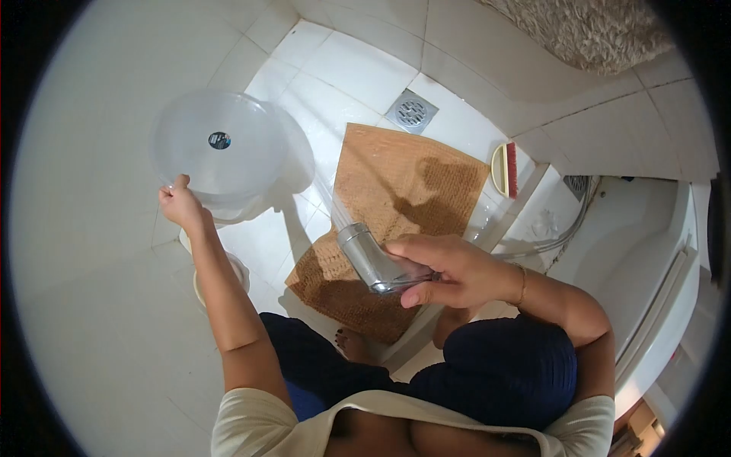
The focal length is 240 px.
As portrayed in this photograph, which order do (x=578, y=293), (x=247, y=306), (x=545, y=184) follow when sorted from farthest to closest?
1. (x=545, y=184)
2. (x=247, y=306)
3. (x=578, y=293)

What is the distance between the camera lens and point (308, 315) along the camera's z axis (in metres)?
0.662

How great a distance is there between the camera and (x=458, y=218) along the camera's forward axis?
0.549 metres

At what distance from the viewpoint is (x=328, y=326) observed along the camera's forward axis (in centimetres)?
66.0

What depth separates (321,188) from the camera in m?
0.603

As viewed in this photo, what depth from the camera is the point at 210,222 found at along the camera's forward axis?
0.991ft

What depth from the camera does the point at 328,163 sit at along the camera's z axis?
589 millimetres

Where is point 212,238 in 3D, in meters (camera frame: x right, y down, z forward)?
(-0.231, 0.010, 0.294)

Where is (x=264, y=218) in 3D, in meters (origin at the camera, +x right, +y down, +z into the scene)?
(-0.303, -0.039, 0.641)

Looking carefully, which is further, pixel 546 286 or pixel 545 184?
pixel 545 184

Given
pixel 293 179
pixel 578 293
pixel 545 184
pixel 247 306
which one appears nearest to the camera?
pixel 578 293

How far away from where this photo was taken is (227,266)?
30.8cm

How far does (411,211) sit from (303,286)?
0.365 meters

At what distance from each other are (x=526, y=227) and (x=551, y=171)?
0.165 meters

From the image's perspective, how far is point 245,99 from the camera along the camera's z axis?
0.442 meters

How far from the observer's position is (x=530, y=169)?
499 mm

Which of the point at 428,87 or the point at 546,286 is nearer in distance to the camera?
the point at 546,286

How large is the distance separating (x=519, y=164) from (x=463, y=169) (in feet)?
0.554

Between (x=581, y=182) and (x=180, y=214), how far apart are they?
93.5 cm

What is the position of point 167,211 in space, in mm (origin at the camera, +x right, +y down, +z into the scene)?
(-314, -31, 268)

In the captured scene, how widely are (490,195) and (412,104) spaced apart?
302 mm

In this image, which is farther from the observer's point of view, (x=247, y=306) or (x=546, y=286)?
(x=247, y=306)

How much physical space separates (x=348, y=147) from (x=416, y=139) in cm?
17.1
